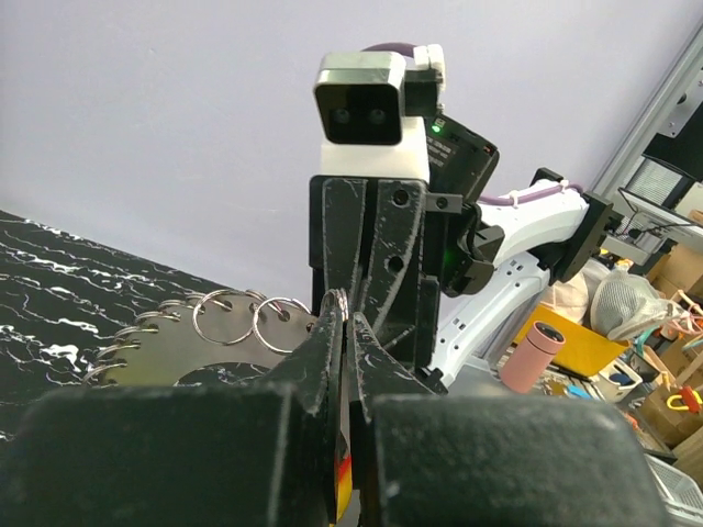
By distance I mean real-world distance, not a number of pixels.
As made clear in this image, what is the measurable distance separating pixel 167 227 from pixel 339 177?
681mm

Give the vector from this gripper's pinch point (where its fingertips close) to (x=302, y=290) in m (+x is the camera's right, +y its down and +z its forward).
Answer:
(-0.099, 0.026, 0.708)

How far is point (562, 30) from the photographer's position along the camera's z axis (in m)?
0.65

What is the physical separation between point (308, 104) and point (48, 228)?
19.57 inches

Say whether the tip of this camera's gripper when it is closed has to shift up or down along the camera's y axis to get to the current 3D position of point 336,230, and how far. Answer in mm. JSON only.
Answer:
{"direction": "up", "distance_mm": 37}

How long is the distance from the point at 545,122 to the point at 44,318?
2.669 feet

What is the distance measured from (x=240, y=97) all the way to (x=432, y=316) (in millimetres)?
601

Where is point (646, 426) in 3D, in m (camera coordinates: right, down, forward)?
(1.734, 0.941, 2.503)

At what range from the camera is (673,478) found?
6.380 ft

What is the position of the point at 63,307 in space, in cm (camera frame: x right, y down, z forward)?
(-40.7, 5.7, 59.5)

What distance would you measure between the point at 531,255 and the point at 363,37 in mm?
419

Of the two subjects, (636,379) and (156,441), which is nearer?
(156,441)

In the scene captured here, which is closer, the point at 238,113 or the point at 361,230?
the point at 361,230

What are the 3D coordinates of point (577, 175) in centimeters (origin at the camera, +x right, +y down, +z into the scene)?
(39.8, -16.4, 75.5)

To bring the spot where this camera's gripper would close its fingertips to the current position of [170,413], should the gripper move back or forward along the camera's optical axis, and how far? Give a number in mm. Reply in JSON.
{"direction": "back", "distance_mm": 116}

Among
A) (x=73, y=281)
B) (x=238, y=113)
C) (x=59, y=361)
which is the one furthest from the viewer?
(x=238, y=113)

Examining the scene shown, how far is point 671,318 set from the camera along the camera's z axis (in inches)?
34.69

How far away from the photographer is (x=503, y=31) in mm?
652

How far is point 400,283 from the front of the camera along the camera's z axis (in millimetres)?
203

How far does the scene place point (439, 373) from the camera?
0.51 meters

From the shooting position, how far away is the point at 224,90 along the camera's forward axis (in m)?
0.69

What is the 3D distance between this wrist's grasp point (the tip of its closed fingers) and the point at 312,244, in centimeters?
6.9

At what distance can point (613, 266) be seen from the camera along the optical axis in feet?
3.30

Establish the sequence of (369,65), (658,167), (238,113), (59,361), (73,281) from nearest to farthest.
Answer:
(369,65) → (59,361) → (73,281) → (238,113) → (658,167)

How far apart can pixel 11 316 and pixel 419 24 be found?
0.70m

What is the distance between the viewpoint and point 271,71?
0.68 m
